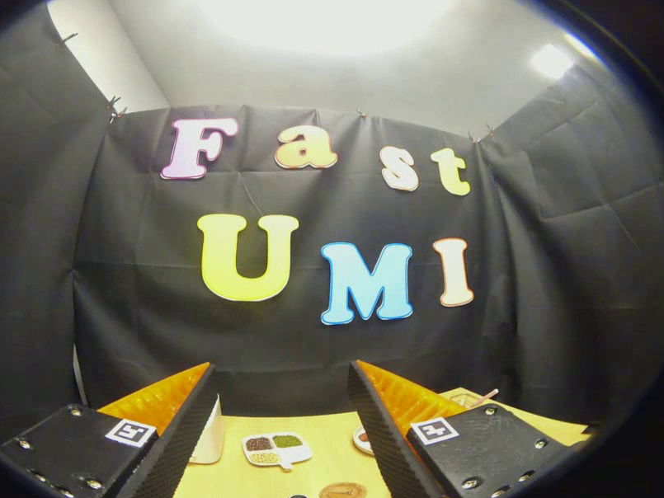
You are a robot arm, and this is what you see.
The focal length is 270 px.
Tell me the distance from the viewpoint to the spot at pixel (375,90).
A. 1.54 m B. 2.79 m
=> A
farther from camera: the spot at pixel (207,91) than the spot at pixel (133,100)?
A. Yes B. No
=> A
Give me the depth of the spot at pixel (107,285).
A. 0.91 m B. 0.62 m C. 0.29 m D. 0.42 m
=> B
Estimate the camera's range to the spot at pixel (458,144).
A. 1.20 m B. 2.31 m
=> A
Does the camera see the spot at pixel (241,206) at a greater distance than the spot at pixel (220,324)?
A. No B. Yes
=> B
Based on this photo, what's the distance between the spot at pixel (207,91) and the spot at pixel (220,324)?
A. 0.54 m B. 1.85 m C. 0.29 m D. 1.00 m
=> B
